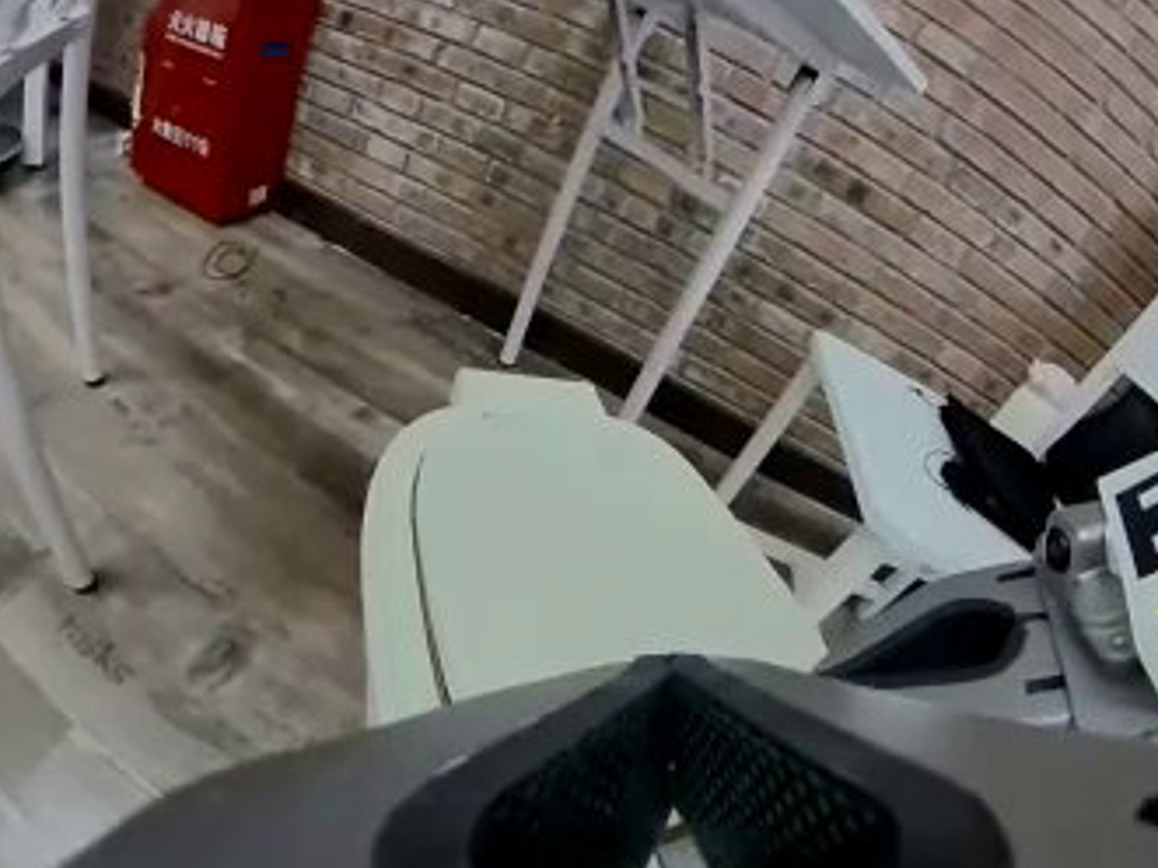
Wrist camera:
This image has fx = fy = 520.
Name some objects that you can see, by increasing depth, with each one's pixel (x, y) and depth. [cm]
cream plastic chair: [516, 530], 26.6 cm
black bag: [995, 477], 46.7 cm

